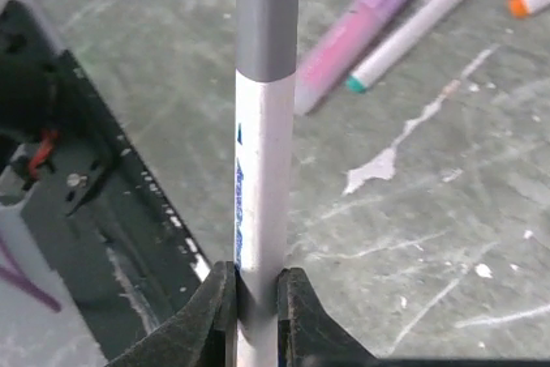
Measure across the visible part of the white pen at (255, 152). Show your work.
Real size ≈ 1.2 cm
Endpoints: (236, 152), (291, 154)
Size in pixels = √((291 − 236)² + (154 − 152)²) = 55 px
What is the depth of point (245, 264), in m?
0.136
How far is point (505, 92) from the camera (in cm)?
29.1
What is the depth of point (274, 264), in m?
0.137
